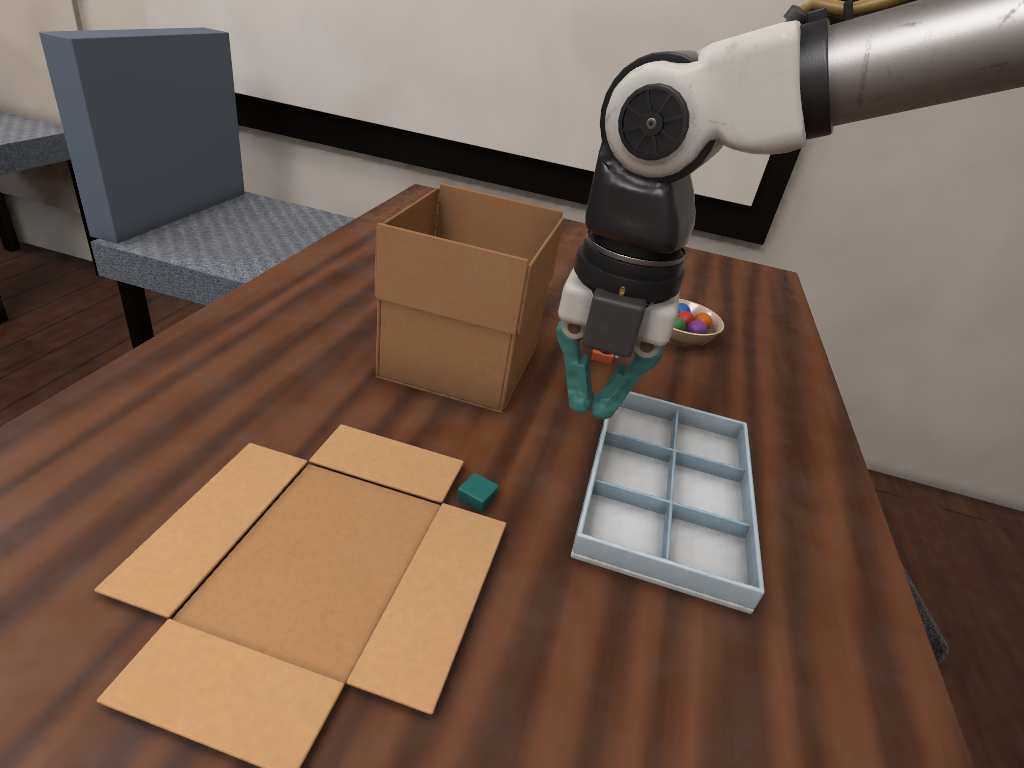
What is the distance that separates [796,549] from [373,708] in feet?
1.192

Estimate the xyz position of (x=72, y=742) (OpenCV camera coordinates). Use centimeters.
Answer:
(-23.1, 18.8, 31.6)

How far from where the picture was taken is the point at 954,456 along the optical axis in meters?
1.800

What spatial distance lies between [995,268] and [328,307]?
165.6 cm

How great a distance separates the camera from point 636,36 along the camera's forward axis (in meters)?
1.402

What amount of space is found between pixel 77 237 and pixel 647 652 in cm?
251.8

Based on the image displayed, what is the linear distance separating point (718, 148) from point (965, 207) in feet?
5.035

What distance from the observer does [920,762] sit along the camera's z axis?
37.4 cm

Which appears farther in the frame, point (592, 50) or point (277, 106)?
point (277, 106)

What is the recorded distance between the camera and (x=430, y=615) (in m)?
0.401

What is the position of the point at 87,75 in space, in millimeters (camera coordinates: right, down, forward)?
(-800, -581, 1134)

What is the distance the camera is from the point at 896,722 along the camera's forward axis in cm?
39.4

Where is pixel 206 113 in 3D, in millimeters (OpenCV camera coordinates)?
(-734, -650, 1446)

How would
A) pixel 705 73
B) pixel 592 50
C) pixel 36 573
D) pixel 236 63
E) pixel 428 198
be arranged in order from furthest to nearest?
pixel 236 63 → pixel 592 50 → pixel 428 198 → pixel 36 573 → pixel 705 73

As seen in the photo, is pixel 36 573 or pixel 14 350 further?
pixel 14 350

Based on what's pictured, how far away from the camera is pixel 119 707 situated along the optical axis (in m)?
0.327

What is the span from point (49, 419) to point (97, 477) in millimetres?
94

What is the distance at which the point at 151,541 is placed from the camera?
416mm

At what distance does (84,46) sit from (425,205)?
95.2 centimetres

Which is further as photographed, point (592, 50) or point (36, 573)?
point (592, 50)

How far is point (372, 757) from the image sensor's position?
331 millimetres

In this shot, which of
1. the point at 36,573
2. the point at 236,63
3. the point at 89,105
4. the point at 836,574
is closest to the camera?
the point at 36,573

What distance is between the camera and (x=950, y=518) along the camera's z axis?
175.4cm
